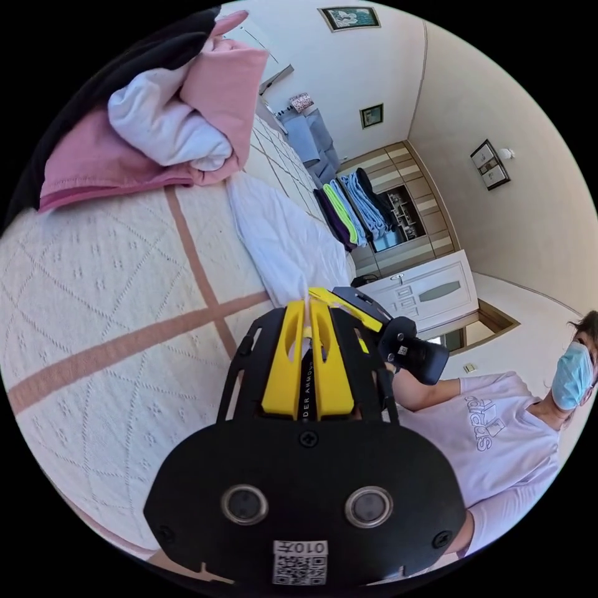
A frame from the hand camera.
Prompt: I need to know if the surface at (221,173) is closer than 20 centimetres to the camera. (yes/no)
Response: yes

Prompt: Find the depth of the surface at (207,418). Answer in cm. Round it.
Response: about 8 centimetres

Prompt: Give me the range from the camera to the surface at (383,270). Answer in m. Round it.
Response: about 3.05 metres

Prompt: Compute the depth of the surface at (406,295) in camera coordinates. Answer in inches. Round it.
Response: about 75 inches

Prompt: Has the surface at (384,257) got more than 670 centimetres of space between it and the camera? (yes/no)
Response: no

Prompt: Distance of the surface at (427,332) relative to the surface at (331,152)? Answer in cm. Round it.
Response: about 294 centimetres

